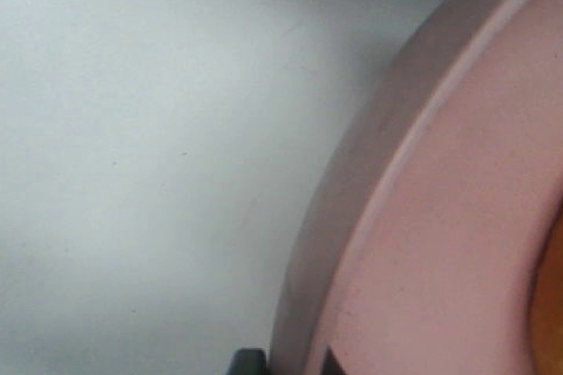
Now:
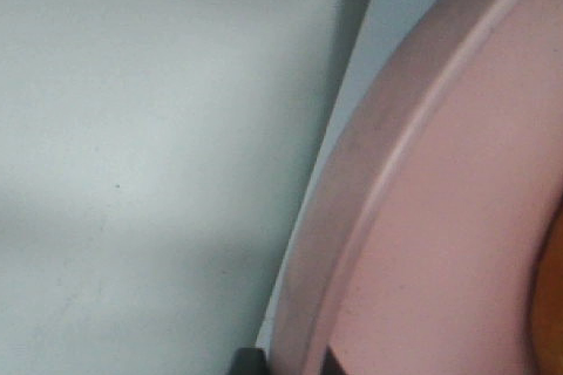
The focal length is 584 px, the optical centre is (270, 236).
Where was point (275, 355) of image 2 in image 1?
on the gripper
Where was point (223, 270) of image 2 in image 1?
out of view
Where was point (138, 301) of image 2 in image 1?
hidden
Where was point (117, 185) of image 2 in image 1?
out of view
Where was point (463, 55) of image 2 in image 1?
moved
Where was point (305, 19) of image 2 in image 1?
out of view
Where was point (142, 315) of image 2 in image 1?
hidden
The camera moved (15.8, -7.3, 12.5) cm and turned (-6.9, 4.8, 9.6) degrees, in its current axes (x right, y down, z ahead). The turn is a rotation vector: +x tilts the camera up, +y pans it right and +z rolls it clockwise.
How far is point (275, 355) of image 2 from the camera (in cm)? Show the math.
Match in image 1: it moves with the camera, so can't triangulate
Depth by eye ≈ 10.2 cm
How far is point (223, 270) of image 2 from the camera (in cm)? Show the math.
Match in image 1: out of view, so can't triangulate
Depth by eye ≈ 19.8 cm
